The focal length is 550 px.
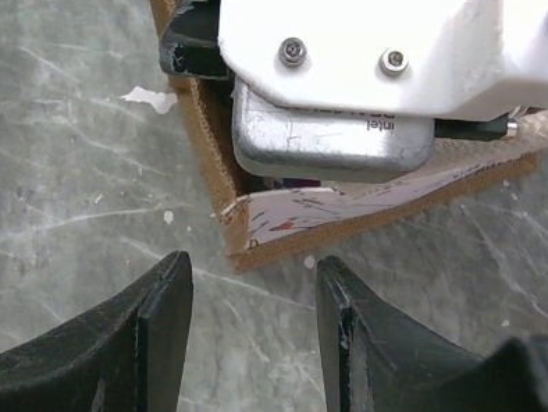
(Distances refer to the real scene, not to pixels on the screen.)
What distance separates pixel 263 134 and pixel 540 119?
0.07 m

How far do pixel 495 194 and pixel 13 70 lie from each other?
33.8 cm

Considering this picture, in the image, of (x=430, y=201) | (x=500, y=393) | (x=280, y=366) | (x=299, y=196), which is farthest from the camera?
(x=430, y=201)

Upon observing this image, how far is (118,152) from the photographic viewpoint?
360mm

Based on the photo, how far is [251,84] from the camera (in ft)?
0.35

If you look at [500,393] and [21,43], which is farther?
[21,43]

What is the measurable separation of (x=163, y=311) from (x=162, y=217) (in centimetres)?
25.3

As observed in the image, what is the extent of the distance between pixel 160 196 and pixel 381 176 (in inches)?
10.12

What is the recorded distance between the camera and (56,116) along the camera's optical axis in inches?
14.31

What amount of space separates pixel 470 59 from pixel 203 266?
0.27 metres

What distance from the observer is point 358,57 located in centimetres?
10.6

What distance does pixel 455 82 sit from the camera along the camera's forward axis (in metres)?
0.10

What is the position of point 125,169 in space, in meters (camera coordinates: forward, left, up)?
(0.358, 0.097, 0.024)

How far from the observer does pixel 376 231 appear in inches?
14.01

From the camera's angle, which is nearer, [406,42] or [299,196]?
[406,42]

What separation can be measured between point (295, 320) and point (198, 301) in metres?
0.06

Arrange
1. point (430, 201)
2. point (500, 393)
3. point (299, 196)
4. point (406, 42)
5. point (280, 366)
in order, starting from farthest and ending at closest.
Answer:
point (430, 201) → point (280, 366) → point (299, 196) → point (406, 42) → point (500, 393)

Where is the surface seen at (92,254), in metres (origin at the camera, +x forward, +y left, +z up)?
(0.344, 0.114, -0.030)

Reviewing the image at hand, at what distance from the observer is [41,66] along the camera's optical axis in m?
0.37

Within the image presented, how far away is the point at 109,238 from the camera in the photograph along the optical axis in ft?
1.14

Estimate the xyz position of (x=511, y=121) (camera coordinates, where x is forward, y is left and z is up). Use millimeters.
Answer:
(121, -53, 19)

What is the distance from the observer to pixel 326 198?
24.4 cm

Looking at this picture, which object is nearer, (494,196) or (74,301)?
(74,301)
